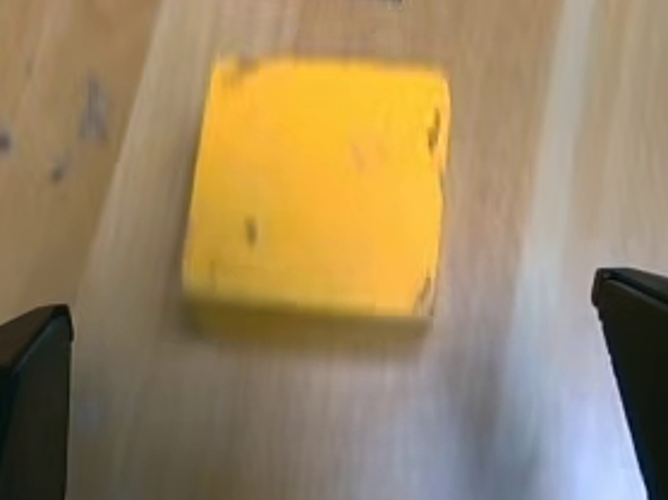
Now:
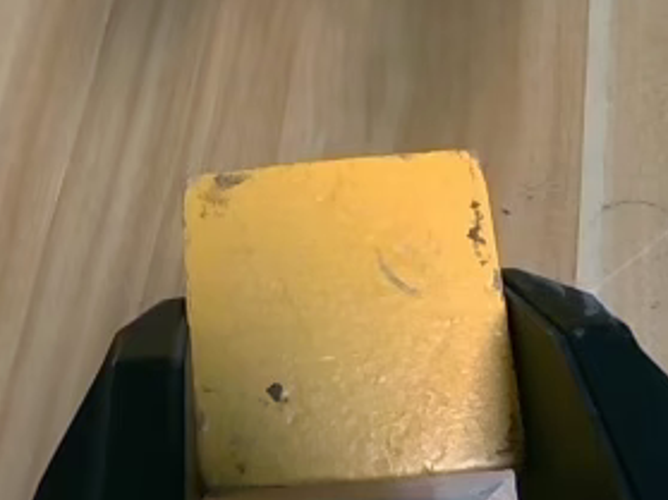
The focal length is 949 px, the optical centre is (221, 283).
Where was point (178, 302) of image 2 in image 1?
on the gripper
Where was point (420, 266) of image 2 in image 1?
moved
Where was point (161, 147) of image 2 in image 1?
out of view
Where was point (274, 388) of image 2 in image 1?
moved
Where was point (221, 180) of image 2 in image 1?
moved
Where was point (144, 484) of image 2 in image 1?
on the gripper
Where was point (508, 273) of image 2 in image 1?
on the gripper
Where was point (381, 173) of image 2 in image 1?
moved
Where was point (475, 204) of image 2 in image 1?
moved
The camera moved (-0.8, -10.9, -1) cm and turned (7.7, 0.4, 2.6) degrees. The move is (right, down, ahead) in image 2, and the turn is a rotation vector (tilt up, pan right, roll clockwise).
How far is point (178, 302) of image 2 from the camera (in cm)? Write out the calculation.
Same point in image 1: it moves with the camera, so can't triangulate
Depth ≈ 12.7 cm
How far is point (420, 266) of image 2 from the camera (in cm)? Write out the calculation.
Same point in image 1: it moved, so can't triangulate
Depth ≈ 11.8 cm
